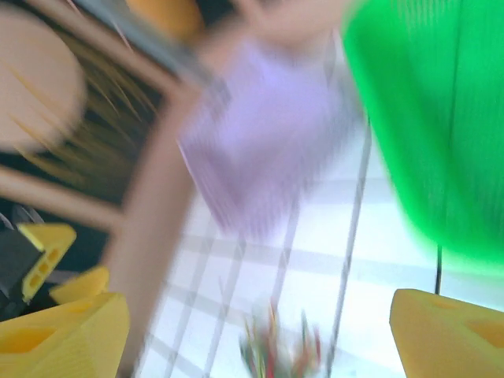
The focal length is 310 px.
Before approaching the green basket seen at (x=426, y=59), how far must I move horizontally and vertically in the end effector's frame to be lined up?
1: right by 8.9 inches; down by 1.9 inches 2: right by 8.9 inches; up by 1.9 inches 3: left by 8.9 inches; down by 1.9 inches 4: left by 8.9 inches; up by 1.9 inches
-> 2
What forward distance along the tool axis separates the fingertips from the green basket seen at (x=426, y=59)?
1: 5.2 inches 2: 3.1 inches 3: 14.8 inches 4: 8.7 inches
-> 3
